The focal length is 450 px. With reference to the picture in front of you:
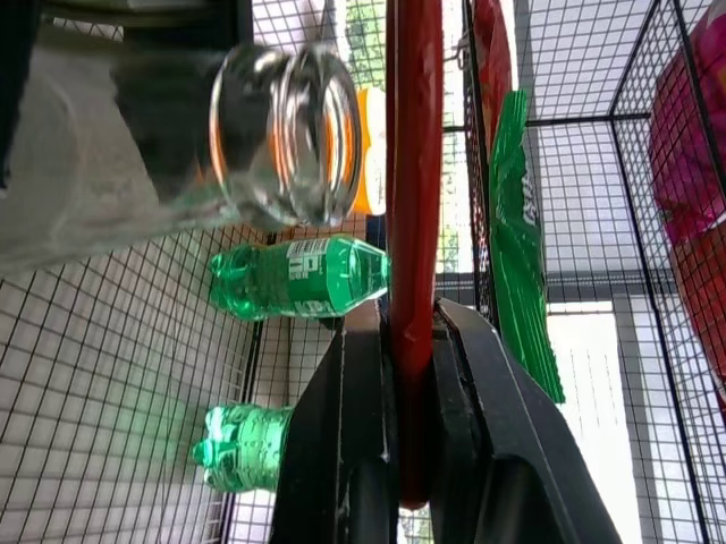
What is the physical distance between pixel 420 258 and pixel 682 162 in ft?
1.03

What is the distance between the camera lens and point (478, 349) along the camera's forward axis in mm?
71

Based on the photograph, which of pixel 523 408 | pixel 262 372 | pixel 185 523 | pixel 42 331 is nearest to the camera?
pixel 523 408

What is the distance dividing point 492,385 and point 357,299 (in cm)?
25.4

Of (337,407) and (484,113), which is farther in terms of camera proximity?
(484,113)

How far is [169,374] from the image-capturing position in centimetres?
29.3

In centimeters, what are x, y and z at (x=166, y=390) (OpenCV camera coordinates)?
(-12.4, 7.7, 28.9)

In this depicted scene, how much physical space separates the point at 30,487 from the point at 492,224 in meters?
0.23

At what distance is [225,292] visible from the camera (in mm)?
329

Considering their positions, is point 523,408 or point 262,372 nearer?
point 523,408

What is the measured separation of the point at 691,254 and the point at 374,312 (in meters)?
0.30

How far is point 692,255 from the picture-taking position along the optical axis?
0.29 meters

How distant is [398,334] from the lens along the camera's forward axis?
6.8 cm

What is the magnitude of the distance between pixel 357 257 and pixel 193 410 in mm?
158

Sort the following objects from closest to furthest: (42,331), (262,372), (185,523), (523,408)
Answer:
(523,408) → (42,331) → (185,523) → (262,372)

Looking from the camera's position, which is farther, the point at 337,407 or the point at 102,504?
the point at 102,504

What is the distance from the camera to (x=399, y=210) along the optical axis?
0.208 feet

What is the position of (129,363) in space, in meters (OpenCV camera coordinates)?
(-0.132, 0.053, 0.259)

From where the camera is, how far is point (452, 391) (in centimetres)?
6.5

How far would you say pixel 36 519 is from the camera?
0.654 feet

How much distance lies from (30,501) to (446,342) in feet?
0.72

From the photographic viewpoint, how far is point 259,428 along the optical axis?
0.30 meters

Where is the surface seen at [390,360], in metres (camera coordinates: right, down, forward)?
(0.005, 0.014, 0.071)
